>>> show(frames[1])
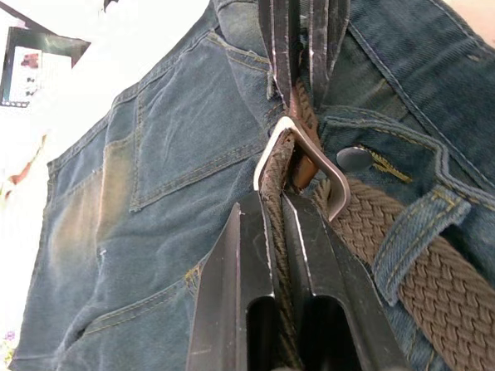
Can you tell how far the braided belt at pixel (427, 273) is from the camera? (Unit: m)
About 0.109 m.

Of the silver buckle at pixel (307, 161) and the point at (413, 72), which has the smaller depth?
The silver buckle at pixel (307, 161).

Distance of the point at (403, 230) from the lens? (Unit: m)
About 0.117 m.

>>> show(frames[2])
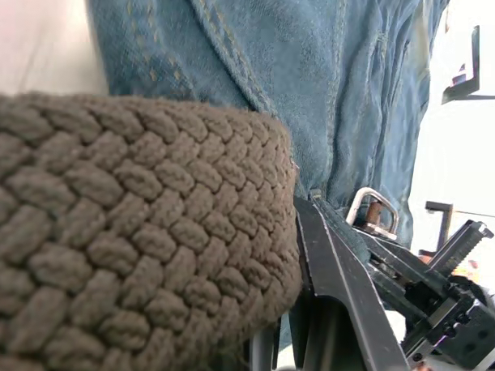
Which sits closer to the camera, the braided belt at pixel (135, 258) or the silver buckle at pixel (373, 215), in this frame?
The braided belt.

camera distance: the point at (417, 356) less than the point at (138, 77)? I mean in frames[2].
No.

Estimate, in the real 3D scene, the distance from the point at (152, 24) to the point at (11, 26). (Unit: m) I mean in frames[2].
About 0.033 m.

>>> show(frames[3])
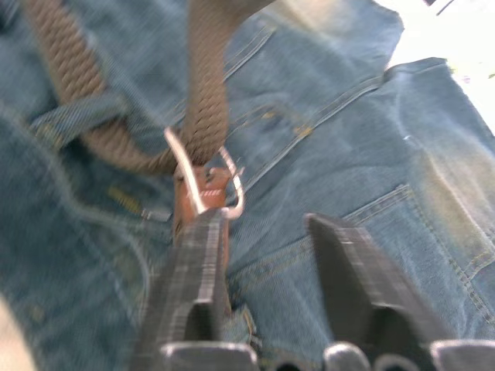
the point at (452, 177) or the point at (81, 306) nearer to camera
The point at (81, 306).

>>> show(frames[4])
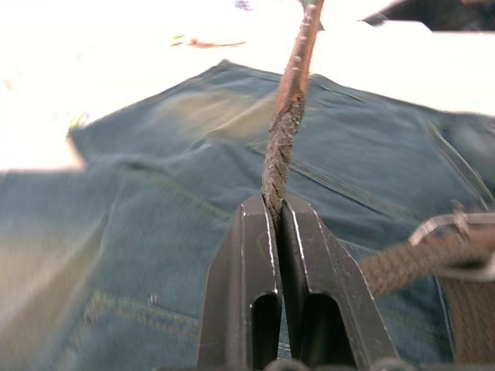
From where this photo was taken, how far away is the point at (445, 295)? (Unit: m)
About 0.162 m.

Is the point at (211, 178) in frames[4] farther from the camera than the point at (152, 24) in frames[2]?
Yes.

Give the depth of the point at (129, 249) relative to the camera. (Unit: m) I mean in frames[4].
About 0.218 m.

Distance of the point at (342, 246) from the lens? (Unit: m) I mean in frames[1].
About 0.070 m.

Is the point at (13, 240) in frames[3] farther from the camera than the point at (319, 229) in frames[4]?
Yes.

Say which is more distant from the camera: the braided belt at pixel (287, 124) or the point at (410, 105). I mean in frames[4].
The point at (410, 105).

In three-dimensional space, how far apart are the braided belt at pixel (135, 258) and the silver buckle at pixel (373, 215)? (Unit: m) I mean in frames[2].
About 0.201 m.

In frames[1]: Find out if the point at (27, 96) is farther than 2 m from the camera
No.

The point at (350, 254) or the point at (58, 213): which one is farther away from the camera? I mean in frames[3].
The point at (58, 213).

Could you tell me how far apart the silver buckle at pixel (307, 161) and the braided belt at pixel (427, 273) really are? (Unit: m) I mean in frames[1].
About 0.055 m.

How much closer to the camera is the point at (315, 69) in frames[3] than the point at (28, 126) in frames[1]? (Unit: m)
0.268 m.

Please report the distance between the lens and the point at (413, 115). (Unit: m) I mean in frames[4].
About 0.314 m.

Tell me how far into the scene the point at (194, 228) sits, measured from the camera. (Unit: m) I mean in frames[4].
About 0.228 m.

